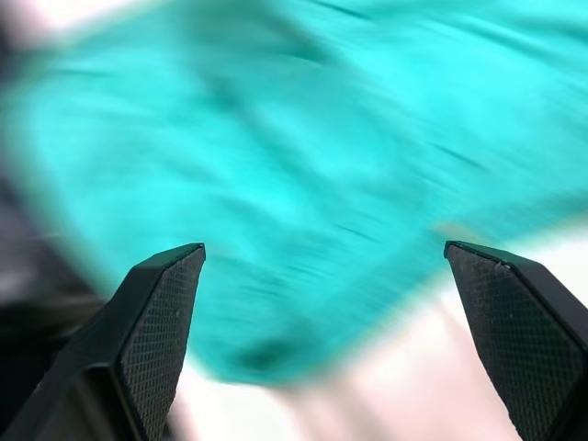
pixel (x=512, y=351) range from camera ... 7.3 cm
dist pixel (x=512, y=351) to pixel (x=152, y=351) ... 7.1 cm
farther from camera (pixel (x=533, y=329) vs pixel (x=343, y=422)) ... pixel (x=343, y=422)
